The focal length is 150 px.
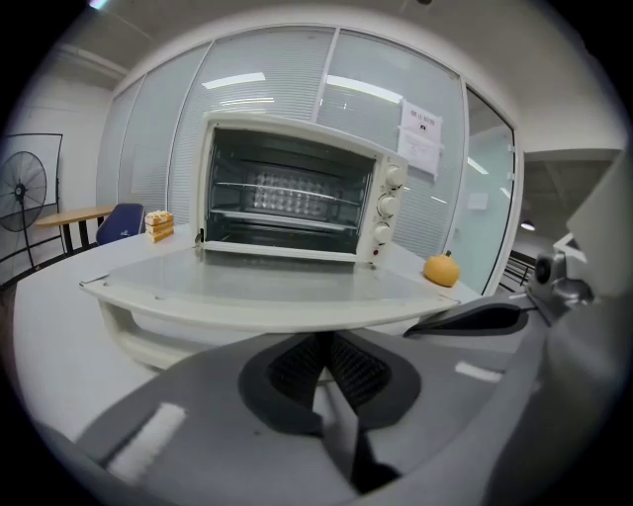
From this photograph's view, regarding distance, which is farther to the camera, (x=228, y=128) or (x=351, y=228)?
(x=351, y=228)

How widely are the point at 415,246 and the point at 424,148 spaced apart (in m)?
0.660

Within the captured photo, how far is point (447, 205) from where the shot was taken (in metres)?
0.833

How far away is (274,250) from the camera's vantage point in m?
0.265

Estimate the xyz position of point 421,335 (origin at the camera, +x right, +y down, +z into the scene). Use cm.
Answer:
(7.3, 6.0, 8.4)

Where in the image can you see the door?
(256, 292)

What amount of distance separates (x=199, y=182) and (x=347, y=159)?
0.296 m

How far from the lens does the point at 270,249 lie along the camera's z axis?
26.3cm

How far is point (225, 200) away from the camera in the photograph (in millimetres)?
297

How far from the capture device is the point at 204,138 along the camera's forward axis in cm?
18.0

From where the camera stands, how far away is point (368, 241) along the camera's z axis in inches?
12.36

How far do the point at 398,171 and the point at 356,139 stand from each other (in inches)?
4.12

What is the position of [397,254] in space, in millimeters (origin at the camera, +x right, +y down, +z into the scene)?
(318, 14, 558)

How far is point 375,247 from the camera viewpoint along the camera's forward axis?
1.054ft

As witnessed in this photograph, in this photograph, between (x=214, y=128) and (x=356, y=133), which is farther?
(x=356, y=133)

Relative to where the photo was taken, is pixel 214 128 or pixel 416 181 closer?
pixel 214 128

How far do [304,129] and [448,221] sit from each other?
116.9 cm

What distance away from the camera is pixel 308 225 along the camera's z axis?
12.08 inches
